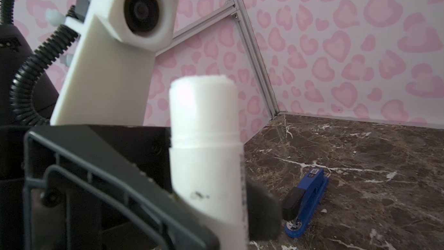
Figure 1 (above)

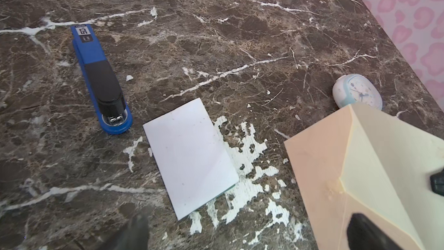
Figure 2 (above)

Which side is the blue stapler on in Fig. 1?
Right
